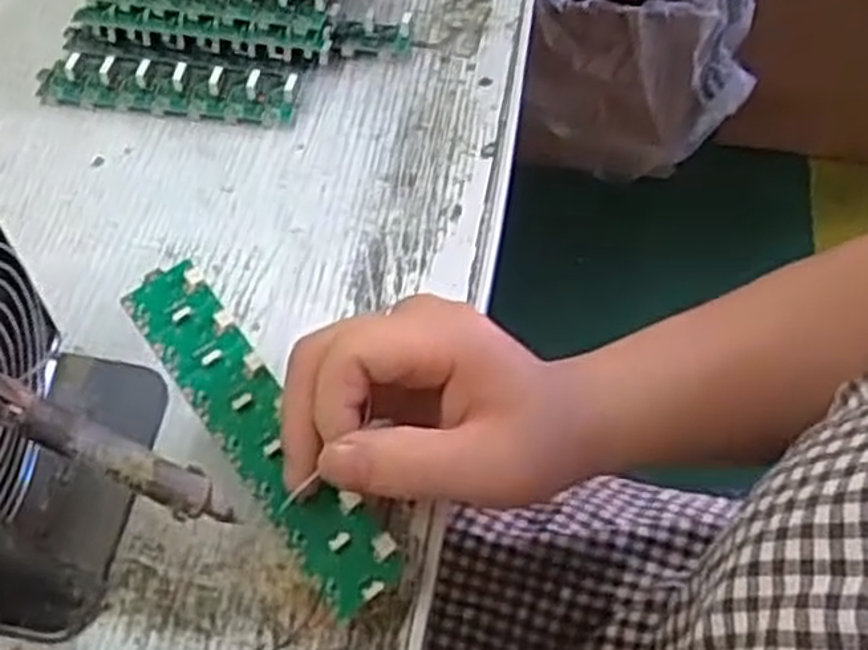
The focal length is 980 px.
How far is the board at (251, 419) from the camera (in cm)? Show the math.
Endpoints: (150, 273), (383, 593)
Actual size ≈ 14.1 cm
Size in the image = √((383 - 150)² + (593 - 273)²) = 396 px
Depth = focal length · actual size / size in the image = 980 · 14.1 / 396 = 34.9 cm
